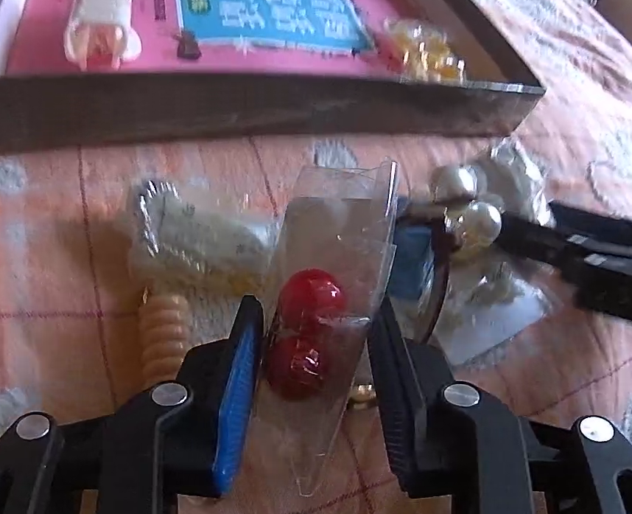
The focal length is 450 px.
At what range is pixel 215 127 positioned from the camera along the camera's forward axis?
0.185 metres

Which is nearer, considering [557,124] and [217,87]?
[217,87]

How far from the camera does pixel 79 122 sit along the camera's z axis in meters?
0.155

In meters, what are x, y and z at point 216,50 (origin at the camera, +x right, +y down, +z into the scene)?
(-0.052, -0.107, 0.216)

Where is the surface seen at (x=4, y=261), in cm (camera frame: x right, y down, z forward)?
(-11.2, 0.5, 13.7)

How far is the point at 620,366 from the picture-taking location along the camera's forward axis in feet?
0.702

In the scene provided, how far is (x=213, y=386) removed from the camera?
3.30 inches

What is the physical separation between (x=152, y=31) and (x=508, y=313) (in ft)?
0.755

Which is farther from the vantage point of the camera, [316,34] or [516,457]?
[316,34]

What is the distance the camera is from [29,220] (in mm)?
146

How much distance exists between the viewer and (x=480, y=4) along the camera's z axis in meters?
0.370

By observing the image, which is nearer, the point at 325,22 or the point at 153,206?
the point at 153,206

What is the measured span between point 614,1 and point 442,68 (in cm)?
178.2

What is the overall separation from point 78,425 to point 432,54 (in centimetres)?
26.4

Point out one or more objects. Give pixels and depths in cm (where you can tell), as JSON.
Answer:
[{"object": "clear plastic packet", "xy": [339, 247]}, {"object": "pale hair clip", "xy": [102, 2], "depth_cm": 15.7}]

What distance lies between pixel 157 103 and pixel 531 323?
0.193 metres

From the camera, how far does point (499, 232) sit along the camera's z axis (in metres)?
0.199

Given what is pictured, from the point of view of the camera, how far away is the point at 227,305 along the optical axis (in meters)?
0.164
